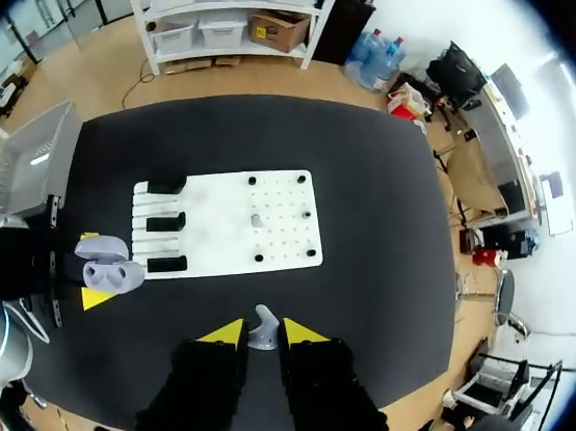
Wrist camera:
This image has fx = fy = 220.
Is the white pegboard's width under 10 cm? (Y/N) -> N
